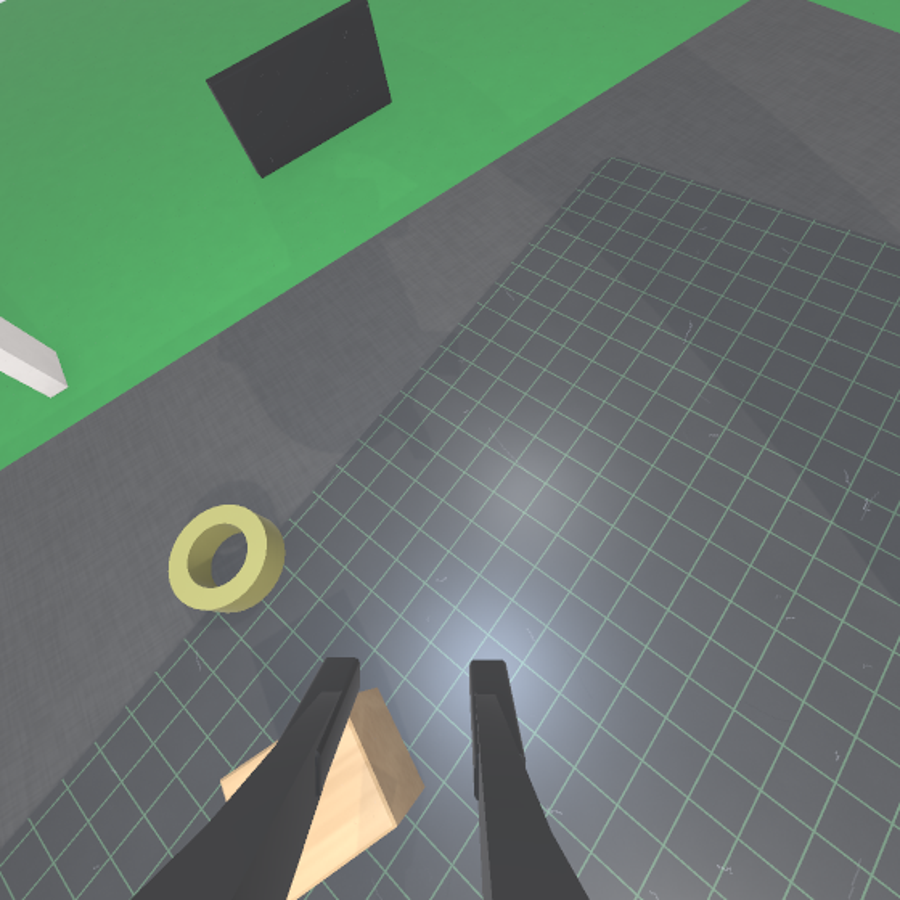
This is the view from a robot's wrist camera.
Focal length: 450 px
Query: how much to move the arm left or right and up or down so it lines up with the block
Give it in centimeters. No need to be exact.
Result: 2 to the left; 6 down
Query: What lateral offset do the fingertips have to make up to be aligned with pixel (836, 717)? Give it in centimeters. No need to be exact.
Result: 16 to the right
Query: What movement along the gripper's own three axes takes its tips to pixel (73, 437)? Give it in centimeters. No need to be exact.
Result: 24 to the left; 5 up; 18 forward
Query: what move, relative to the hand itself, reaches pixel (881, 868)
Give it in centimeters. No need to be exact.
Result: 16 to the right; 10 down; 5 forward
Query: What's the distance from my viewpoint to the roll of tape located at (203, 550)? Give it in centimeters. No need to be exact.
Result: 24
